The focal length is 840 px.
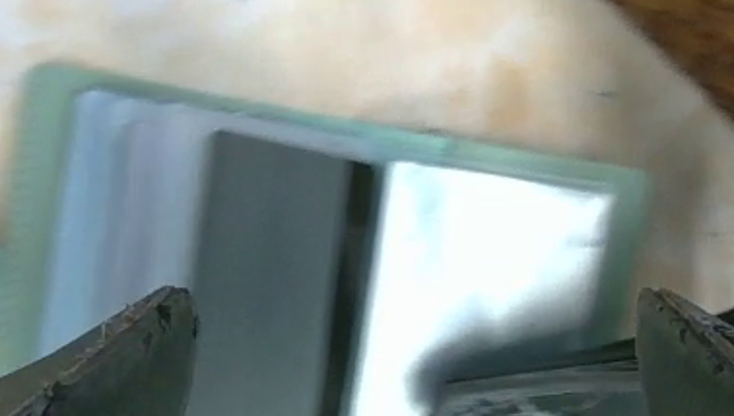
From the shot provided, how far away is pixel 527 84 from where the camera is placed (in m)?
0.235

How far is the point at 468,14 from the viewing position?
8.95 inches

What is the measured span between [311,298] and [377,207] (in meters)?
0.028

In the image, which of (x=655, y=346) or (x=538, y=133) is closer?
(x=655, y=346)

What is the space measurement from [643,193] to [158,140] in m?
0.146

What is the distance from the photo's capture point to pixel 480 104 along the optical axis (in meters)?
0.230

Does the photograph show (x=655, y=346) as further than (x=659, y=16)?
No

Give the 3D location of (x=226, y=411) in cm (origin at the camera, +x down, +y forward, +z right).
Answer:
(4.6, 19.2, -3.1)

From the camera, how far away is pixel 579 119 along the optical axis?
0.242 m

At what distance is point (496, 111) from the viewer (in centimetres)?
23.2

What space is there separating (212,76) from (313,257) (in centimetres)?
4.9

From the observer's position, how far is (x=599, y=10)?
0.243m

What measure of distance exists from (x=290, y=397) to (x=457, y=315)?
0.049 m

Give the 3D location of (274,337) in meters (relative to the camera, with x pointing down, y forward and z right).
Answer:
(0.030, 0.196, -0.021)

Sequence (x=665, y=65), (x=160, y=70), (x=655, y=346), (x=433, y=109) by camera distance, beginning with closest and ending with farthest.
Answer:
(x=655, y=346) → (x=160, y=70) → (x=433, y=109) → (x=665, y=65)

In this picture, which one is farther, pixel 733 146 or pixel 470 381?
pixel 733 146

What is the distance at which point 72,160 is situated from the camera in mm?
191

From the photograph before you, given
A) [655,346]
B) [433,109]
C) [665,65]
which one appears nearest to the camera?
[655,346]

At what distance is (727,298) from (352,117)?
0.142 m

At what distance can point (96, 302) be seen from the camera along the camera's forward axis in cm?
19.3

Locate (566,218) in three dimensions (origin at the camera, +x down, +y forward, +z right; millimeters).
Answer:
(3, 233, 56)

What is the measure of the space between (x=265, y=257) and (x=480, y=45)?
0.281 feet

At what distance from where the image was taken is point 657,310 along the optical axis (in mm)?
138
